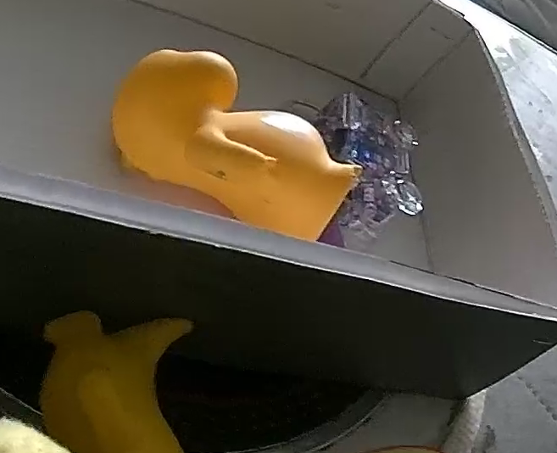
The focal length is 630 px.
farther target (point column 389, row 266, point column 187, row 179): Point column 187, row 179
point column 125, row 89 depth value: 22.3 cm
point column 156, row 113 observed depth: 21.7 cm
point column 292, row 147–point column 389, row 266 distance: 6.2 cm
